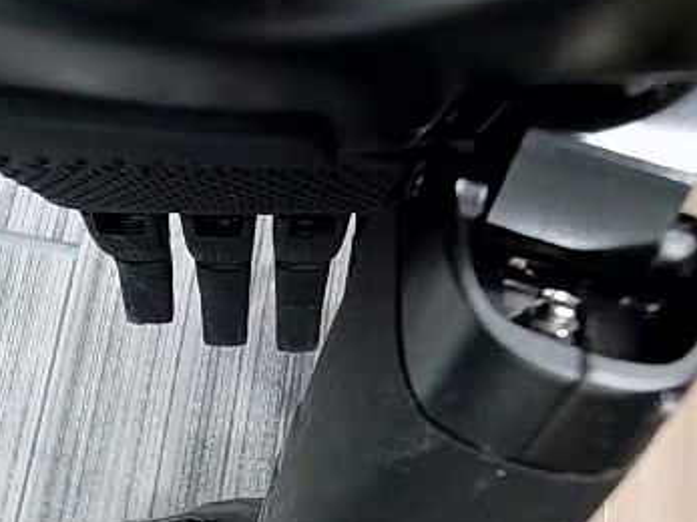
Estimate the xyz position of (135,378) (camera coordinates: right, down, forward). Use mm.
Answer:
(-191, 106, 521)

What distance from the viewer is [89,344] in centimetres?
52.1

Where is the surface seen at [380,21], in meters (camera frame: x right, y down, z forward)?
(0.002, -0.019, 0.052)

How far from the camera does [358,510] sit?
2.55 inches

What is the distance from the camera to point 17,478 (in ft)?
1.56

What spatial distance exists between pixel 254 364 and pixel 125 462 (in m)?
0.14

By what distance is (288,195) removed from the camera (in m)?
0.08

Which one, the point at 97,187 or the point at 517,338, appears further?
the point at 97,187

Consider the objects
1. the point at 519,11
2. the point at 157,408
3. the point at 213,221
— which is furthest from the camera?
the point at 157,408

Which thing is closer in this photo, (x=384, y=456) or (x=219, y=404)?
(x=384, y=456)

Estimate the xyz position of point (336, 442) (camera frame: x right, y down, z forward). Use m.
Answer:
(-0.001, 0.020, 0.065)

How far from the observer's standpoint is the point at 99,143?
64 mm

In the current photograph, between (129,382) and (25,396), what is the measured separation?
0.09 meters

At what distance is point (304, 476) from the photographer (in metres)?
0.07

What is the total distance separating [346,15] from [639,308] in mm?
40

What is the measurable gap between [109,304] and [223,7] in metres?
0.53

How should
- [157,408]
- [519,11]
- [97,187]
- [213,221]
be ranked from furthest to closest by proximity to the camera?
[157,408] → [213,221] → [97,187] → [519,11]

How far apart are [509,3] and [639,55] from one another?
0.01 meters

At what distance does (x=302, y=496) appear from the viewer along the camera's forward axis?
7.0 cm

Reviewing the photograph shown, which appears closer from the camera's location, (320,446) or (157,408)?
(320,446)

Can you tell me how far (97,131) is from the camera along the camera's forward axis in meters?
0.06

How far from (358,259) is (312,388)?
0.053 ft

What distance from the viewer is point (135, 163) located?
0.07m
